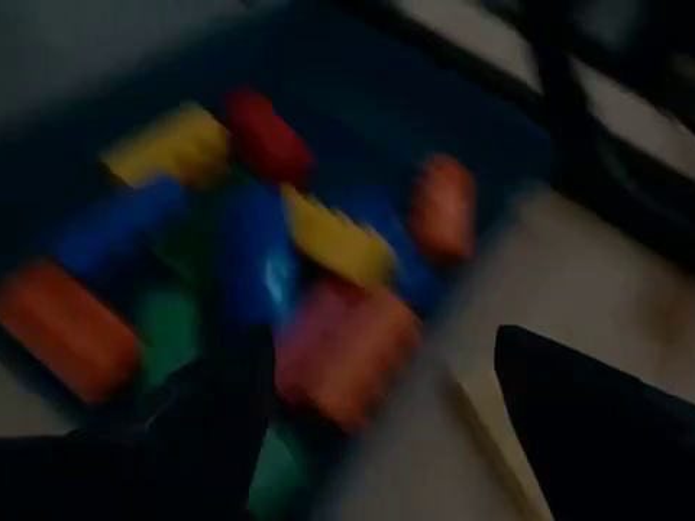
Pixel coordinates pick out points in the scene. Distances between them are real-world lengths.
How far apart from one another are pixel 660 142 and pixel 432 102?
236 millimetres

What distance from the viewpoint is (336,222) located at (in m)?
0.229

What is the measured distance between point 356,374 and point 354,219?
8.9 cm

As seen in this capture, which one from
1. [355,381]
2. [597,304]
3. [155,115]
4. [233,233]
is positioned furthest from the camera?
[597,304]

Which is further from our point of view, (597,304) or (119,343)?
(597,304)

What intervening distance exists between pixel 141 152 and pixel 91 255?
68mm

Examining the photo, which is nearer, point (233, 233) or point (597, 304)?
point (233, 233)

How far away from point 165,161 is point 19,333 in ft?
0.363

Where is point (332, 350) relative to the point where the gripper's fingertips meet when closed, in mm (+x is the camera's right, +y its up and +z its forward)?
(-16, -17, 78)

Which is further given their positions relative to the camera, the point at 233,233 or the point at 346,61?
the point at 346,61

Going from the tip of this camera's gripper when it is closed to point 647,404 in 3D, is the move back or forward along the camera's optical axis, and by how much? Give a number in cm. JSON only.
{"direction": "back", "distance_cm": 4.1}

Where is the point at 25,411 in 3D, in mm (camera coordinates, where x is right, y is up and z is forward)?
(-140, -66, 201)

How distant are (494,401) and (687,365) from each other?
0.462ft

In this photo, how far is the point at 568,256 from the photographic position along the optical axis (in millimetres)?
313

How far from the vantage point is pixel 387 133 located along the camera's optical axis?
31.5 centimetres

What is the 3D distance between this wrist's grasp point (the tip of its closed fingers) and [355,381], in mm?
80

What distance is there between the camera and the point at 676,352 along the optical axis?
0.285m

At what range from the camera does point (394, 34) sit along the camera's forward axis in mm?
386

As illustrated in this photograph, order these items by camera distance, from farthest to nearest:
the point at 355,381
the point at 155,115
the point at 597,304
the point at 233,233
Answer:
the point at 597,304 → the point at 155,115 → the point at 233,233 → the point at 355,381

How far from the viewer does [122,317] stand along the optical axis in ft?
0.654

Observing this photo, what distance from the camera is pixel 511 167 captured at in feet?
0.904

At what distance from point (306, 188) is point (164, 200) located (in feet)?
0.288

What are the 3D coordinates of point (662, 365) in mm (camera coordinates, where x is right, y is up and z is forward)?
(186, -62, 277)

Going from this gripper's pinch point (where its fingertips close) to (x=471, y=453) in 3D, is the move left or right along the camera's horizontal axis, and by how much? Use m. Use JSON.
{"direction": "right", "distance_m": 0.050}

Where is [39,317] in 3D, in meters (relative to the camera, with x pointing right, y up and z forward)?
(-0.122, -0.023, 0.185)

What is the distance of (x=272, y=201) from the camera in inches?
8.85

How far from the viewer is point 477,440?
0.757ft
